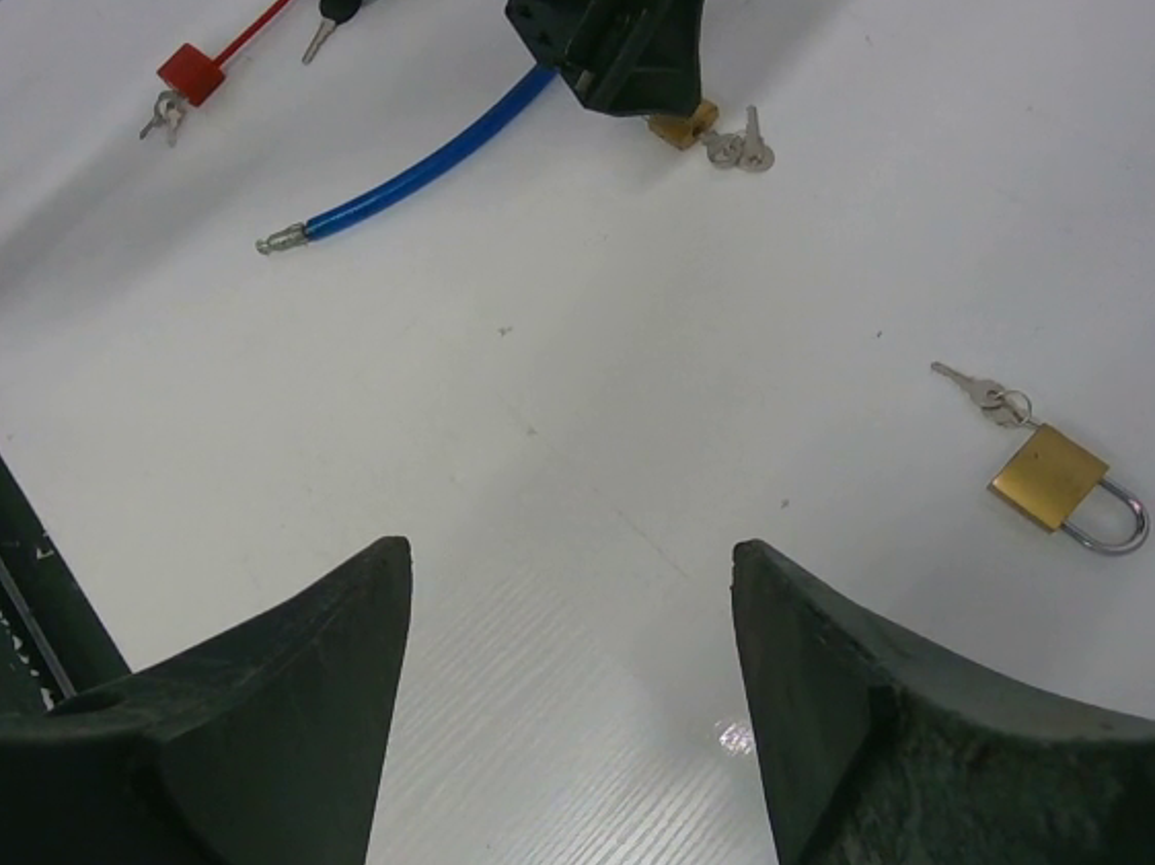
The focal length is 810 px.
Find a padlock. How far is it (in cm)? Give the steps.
Position in the image: (1049, 479)
Edge pixels: (1016, 456), (1143, 540)
Span in pixels = sqrt((1143 - 1016)^2 + (540 - 456)^2) = 152 px
Actual span: about 5.9 cm
Distance from the camera = focal length * actual span / span in pixels = 810 * 5.9 / 152 = 31.4 cm
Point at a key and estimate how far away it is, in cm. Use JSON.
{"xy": [757, 157], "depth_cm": 42.7}
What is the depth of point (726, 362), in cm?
39.5
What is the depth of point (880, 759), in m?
0.078
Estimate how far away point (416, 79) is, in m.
0.507
